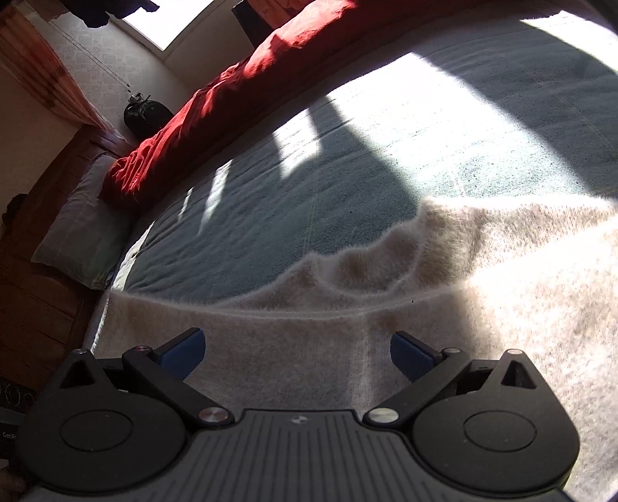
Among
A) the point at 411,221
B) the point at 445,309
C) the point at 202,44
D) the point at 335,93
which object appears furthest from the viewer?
the point at 202,44

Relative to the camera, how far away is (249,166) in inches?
21.01

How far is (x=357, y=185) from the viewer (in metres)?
0.298

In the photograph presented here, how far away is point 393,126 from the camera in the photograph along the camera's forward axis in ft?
1.006

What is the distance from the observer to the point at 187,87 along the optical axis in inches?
80.90

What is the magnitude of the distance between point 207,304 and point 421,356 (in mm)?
325

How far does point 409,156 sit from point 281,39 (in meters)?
0.596

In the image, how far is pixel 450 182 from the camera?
0.218 meters

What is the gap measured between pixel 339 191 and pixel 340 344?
193mm

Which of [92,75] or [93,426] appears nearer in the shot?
[93,426]

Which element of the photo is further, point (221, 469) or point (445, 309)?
point (445, 309)

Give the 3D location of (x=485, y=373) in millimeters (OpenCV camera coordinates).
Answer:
(61, 35, 75)

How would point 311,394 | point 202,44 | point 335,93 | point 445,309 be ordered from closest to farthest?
point 445,309, point 311,394, point 335,93, point 202,44

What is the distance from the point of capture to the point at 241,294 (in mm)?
331

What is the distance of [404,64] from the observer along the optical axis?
0.364 metres

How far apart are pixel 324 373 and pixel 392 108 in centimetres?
33.5

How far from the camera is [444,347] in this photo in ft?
0.429

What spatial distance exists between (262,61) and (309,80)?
0.139m

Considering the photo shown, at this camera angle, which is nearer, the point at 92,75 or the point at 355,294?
the point at 355,294

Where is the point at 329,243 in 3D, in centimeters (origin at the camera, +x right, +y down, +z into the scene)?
(2.9, -2.1, 27.6)

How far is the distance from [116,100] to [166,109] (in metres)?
0.395

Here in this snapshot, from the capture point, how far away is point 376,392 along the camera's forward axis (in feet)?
0.461

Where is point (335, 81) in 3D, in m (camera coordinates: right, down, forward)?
(0.072, -0.374, 0.496)
